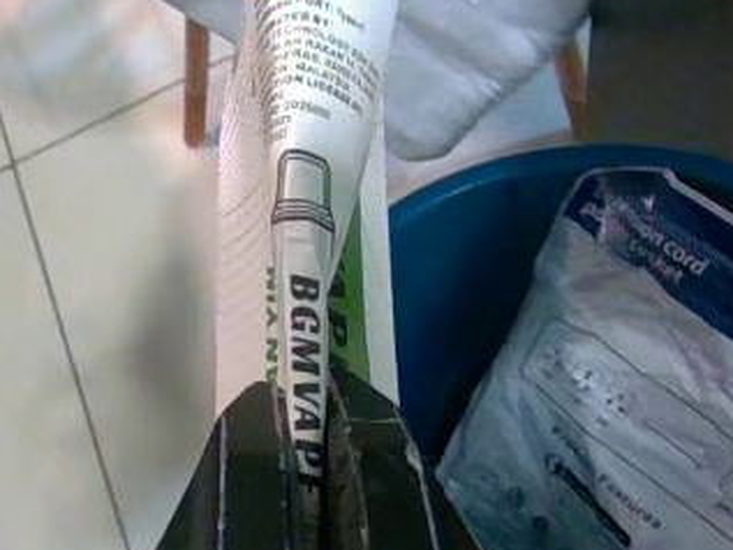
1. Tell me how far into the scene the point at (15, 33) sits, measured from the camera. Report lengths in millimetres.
1058 mm from the camera.
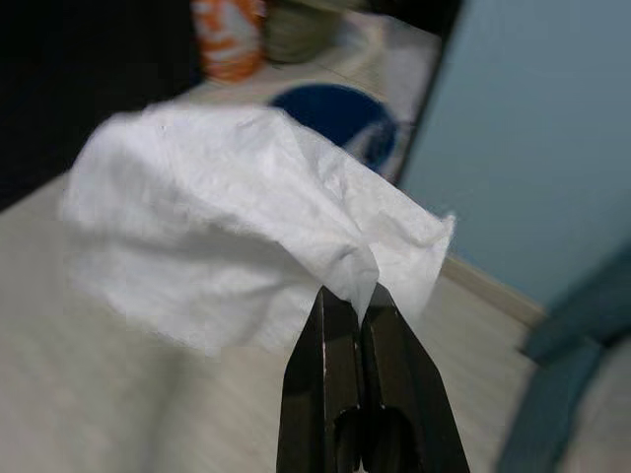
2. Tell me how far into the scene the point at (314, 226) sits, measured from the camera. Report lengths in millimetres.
101 mm from the camera.
